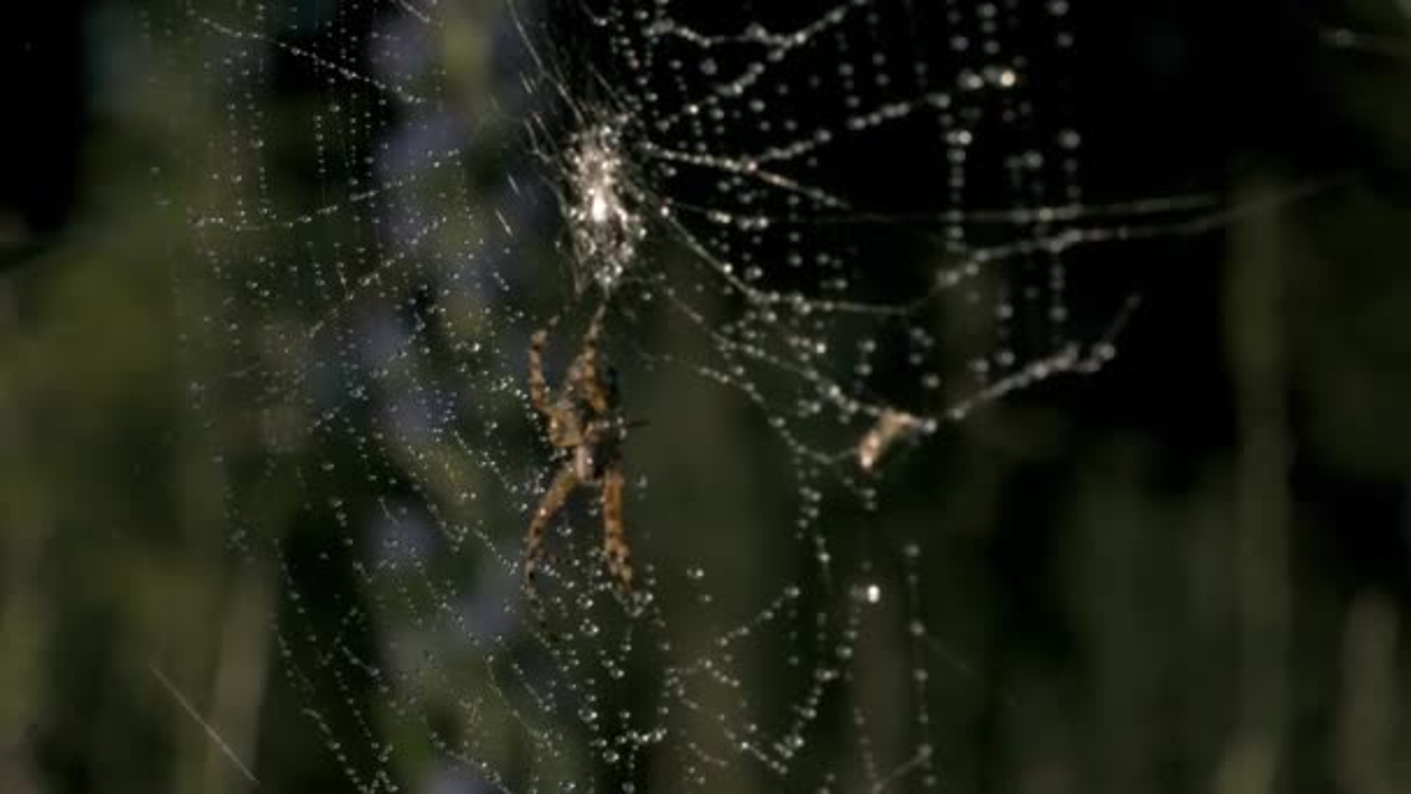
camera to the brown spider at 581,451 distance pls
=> 6.3 inches
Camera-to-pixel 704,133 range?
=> 6.9 inches
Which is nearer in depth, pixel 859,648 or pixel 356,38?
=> pixel 356,38
